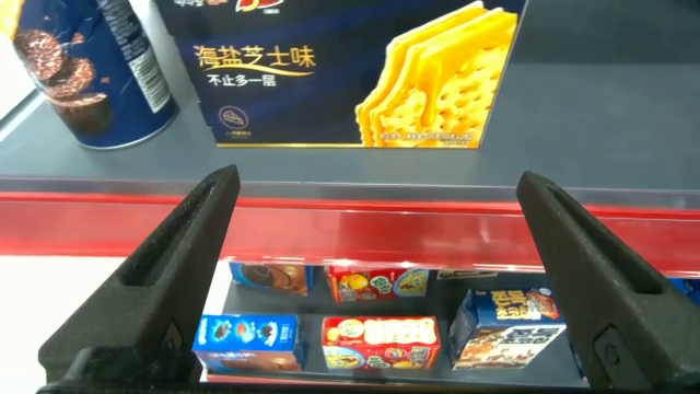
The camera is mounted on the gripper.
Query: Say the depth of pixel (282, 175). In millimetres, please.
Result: 199 millimeters.
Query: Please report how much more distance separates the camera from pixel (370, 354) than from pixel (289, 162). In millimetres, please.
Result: 259 millimeters.
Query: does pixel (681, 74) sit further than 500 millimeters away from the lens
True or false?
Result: False.
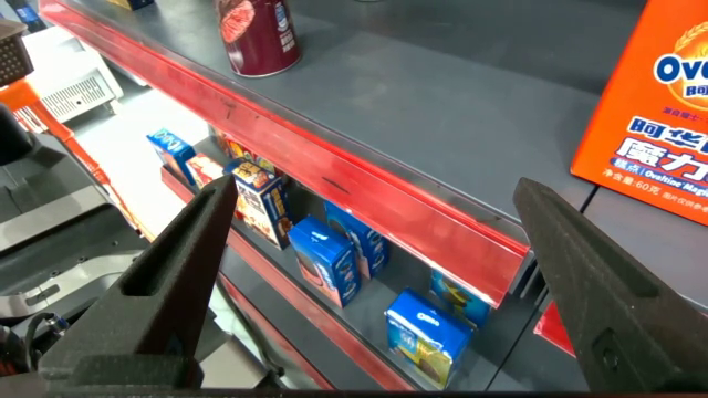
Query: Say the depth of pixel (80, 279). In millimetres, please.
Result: 369 millimeters.
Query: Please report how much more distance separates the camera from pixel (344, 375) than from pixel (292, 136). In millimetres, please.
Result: 479 millimeters.
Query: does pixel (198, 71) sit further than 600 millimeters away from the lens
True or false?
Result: False.
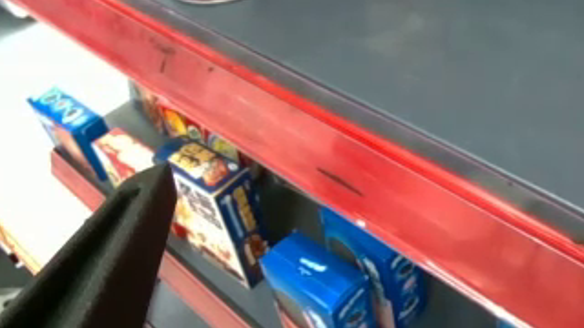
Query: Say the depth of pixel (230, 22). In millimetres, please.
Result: 320 millimeters.
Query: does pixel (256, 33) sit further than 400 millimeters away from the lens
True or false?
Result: False.
